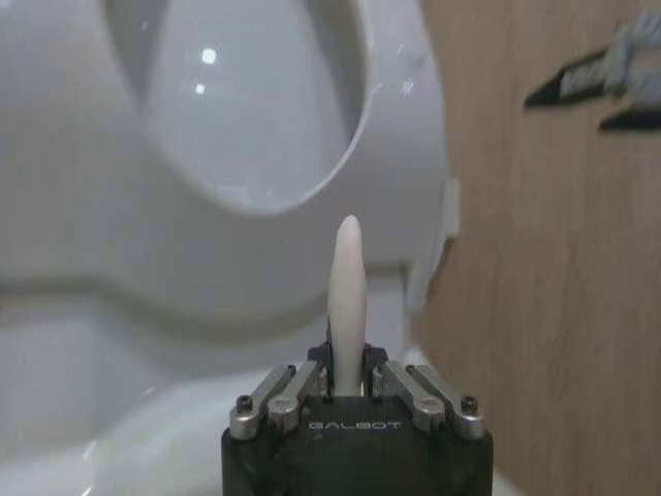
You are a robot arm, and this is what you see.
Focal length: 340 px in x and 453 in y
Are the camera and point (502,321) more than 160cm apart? no
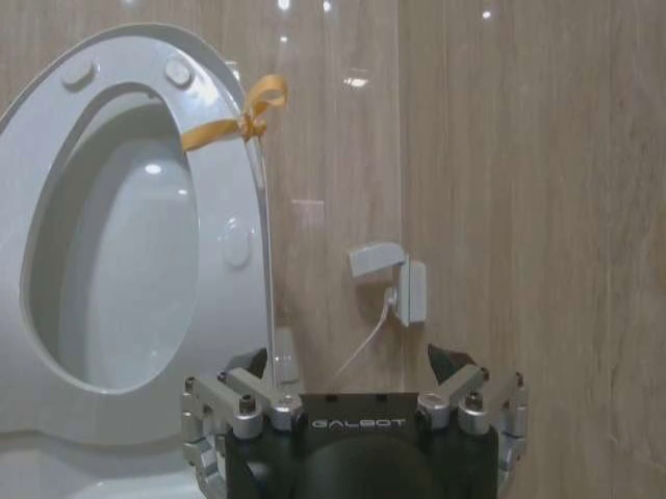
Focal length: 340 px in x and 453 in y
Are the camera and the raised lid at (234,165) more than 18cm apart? yes
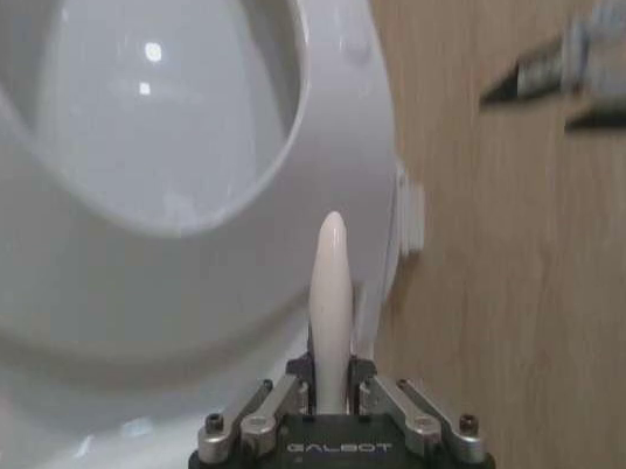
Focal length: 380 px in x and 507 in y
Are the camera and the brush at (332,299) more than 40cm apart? no
